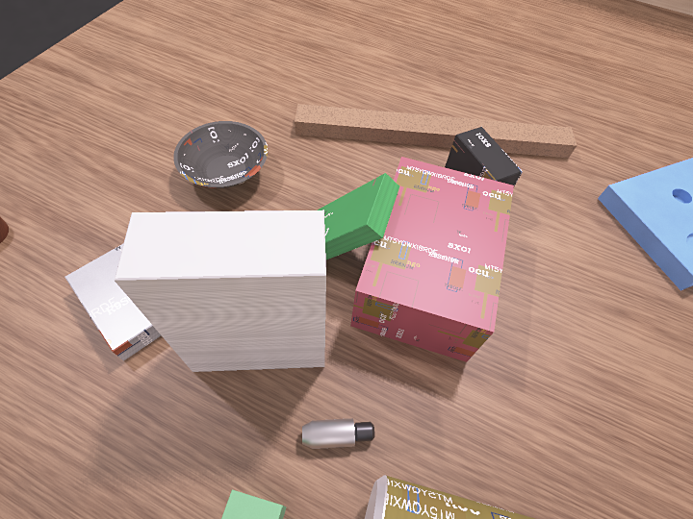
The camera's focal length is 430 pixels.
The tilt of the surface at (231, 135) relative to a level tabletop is 48 degrees.
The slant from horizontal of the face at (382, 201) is 39 degrees.
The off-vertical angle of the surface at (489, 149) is 90 degrees.
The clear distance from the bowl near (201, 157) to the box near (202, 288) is 0.119 m.
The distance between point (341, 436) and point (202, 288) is 0.145 m.
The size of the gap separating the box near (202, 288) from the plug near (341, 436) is 0.040 m.
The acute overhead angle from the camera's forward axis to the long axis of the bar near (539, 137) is 89 degrees.
